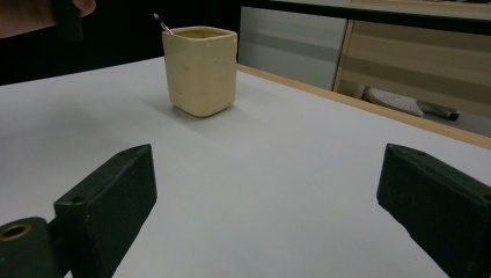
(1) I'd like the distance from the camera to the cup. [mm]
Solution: Roughly 319 mm
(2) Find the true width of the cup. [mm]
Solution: Roughly 95 mm
